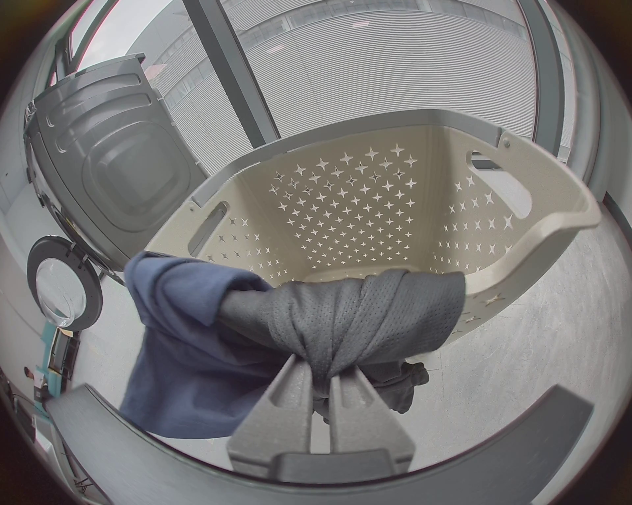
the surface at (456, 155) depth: 0.172 m
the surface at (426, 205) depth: 0.268 m
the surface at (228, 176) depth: 0.261 m
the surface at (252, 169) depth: 0.273 m
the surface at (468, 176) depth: 0.163 m
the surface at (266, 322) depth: 0.082 m
